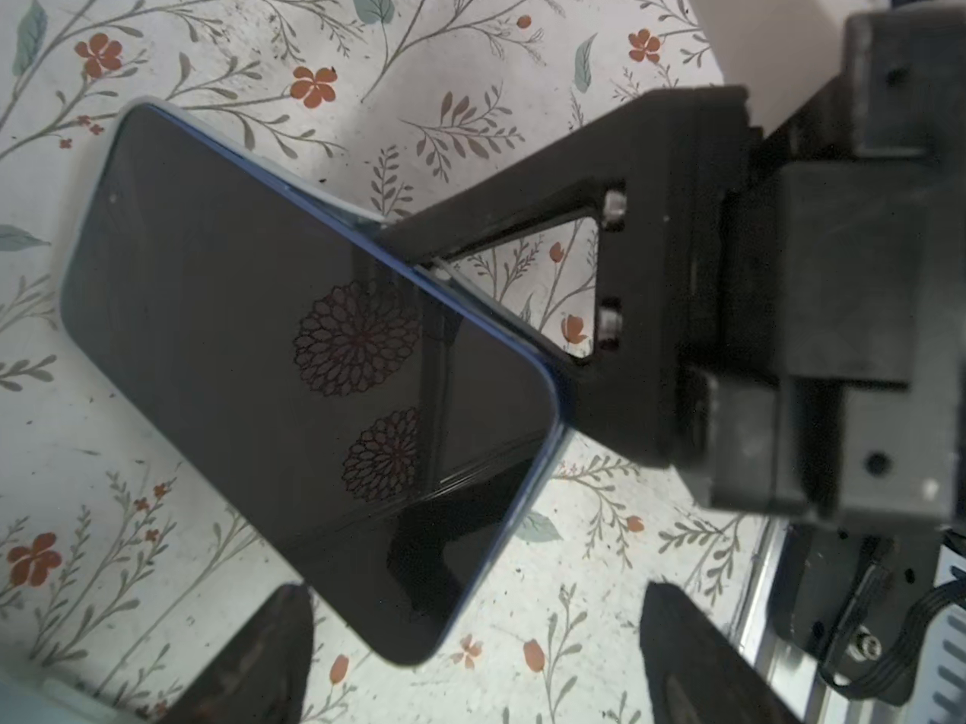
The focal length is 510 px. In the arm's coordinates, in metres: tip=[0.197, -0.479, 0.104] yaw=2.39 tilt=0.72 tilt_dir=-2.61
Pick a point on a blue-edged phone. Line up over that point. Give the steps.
Blue-edged phone: pixel (304, 375)
Where the gripper would land: (453, 592)
Error right in the picture ≈ -0.034 m
Error up in the picture ≈ 0.045 m
Picture right, in the arm's axes = (cos(yaw), sin(yaw)) = (cos(2.39), sin(2.39)) = (-0.731, 0.683)
Picture up, in the arm's axes = (-sin(yaw), cos(yaw)) = (-0.683, -0.731)
Move = error right × picture right + error up × picture up = -0.034 × (-0.731, 0.683) + 0.045 × (-0.683, -0.731) = (-0.006, -0.056) m
New position = tip + move = (0.197, -0.479) + (-0.006, -0.056) = (0.191, -0.535) m
Distance to move = √((-0.006)² + (-0.056)²) = 0.056 m
Lined up already (within 0.02 m)? 0.056 ≥ 0.02, so no
